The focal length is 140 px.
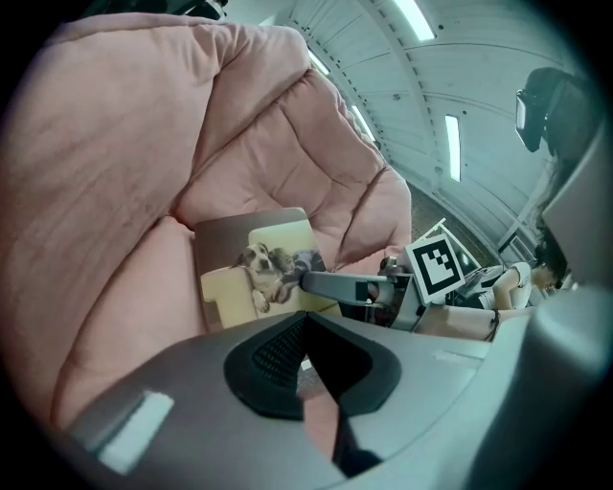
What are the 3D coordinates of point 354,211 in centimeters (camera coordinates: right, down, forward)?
(14.6, -9.6, 41.7)

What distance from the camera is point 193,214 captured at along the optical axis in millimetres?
188

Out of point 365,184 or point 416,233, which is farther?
point 416,233

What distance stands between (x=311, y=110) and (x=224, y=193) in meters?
0.267

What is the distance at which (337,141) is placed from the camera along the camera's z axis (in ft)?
1.020

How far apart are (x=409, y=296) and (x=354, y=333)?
0.095 m

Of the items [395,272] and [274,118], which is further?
[274,118]

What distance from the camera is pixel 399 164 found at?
3.726 metres

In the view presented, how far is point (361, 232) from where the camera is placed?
39.1 cm

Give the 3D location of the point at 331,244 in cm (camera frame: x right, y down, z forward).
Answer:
(6.6, 0.1, 37.0)

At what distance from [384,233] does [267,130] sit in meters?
0.382

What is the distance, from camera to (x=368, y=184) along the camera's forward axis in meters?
0.425

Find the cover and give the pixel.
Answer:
(259, 273)

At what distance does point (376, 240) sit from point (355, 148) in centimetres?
25.8

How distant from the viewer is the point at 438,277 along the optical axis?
0.400 feet

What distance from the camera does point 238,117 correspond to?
0.179 m

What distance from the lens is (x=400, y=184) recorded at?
0.437 meters

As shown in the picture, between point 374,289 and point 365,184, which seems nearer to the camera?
point 374,289
